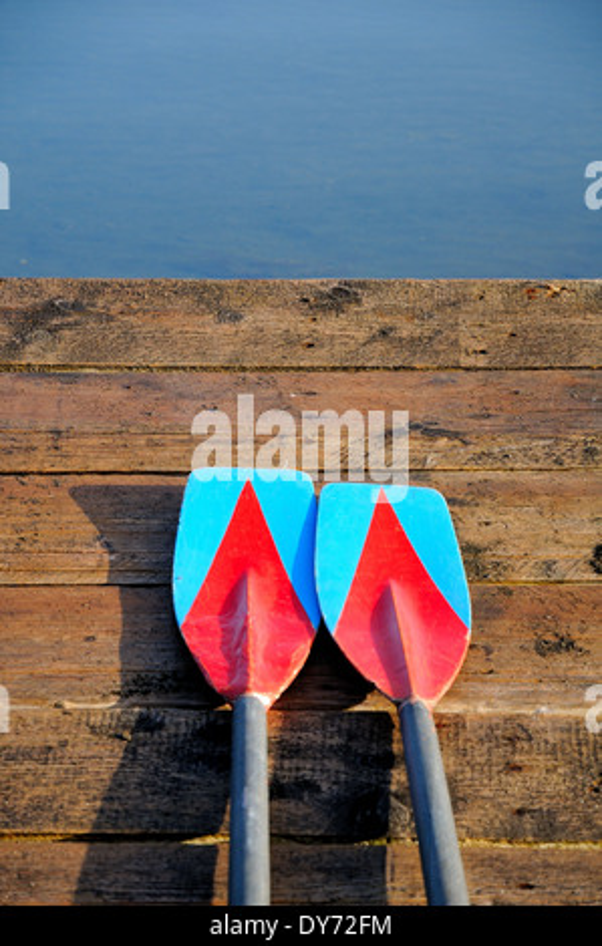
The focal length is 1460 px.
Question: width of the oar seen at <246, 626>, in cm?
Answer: 16.4 cm

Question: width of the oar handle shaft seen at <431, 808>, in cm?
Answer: 3.9 cm

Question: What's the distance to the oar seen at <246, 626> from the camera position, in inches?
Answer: 69.0 in

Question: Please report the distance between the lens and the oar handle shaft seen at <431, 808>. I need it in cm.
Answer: 153.5 cm

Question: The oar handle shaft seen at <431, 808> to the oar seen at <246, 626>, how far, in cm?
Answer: 34.2 cm

